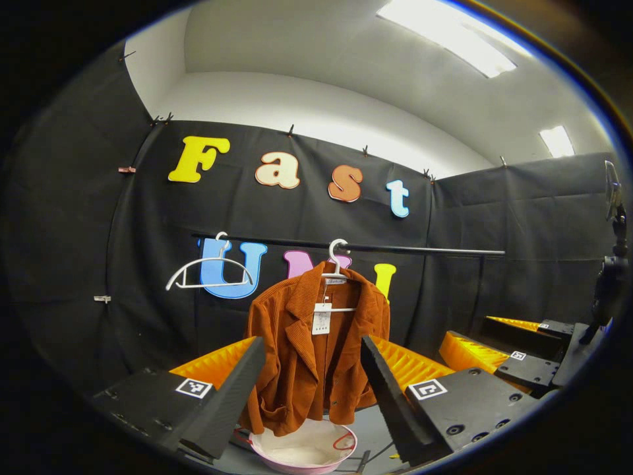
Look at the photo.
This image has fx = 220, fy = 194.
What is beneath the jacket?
A round basin with a pink rim
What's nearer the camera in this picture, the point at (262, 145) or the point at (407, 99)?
The point at (262, 145).
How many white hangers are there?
Two hangers
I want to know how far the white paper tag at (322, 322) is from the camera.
Approximately 0.464 m.
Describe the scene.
A rust-brown jacket with a tag hangs from a metal rod in front of black curtains decorated with large colorful letters. An empty hanger is on the rod to its left, and a round basin sits below. Black gripper jaws with ribbed orange parts reach in from the bottom of the view.
